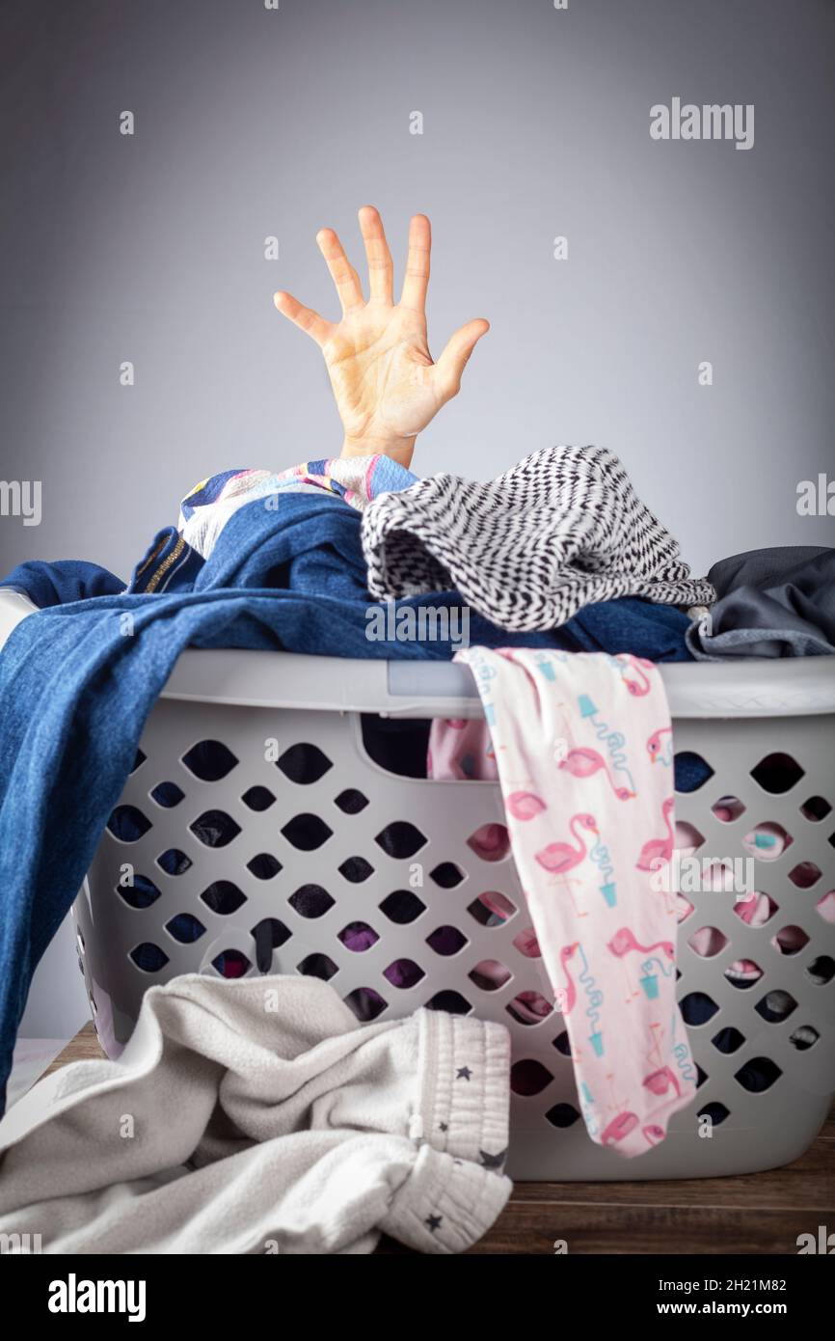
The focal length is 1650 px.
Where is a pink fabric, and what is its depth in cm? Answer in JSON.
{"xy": [587, 865], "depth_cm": 94.6}
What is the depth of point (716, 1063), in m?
1.02
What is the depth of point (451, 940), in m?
1.01
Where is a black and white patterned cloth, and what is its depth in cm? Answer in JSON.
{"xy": [528, 540], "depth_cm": 105.1}
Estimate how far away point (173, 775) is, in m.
1.00
